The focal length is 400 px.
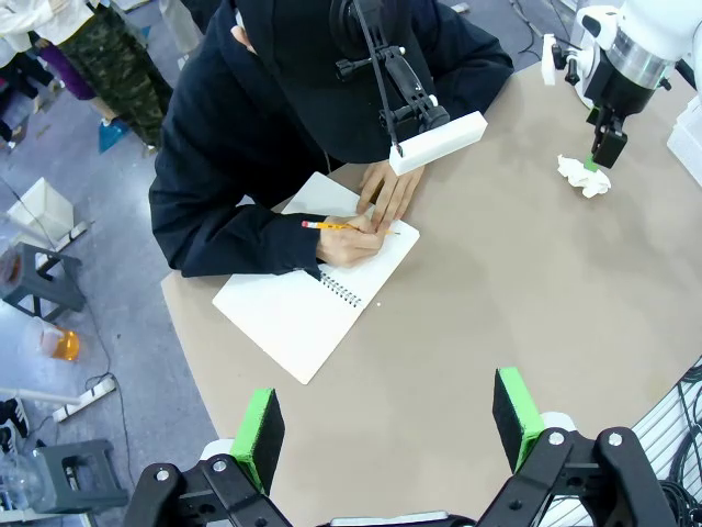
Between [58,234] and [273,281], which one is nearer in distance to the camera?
[273,281]

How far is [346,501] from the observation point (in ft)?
1.602

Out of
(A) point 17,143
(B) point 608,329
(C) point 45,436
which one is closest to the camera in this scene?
(B) point 608,329

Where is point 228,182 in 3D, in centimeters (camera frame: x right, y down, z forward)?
(-19.1, -13.5, 59.9)

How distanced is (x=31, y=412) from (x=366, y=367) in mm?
2229

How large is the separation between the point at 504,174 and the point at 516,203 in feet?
0.180

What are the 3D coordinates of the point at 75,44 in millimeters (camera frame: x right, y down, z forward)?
(-1120, -912, 1152)

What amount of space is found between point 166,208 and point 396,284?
14.69 inches

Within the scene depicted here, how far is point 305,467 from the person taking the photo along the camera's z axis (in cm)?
51.4

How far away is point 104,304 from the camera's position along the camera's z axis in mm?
1716

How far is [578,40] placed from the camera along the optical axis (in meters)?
1.061

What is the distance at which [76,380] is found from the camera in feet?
5.304

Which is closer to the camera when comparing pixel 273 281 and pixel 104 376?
pixel 273 281

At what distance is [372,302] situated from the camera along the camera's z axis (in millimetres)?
570

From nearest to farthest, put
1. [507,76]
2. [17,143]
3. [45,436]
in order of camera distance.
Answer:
[507,76], [45,436], [17,143]

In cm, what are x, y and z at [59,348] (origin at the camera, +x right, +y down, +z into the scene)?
(-143.3, 39.6, 156.8)

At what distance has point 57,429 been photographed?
155.4 centimetres

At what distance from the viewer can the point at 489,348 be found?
0.518 meters

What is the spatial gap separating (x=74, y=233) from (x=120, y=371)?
0.901m

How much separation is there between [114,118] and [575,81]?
2.496 metres

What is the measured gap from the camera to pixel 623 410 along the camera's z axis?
1.465ft

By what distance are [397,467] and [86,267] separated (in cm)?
201.1
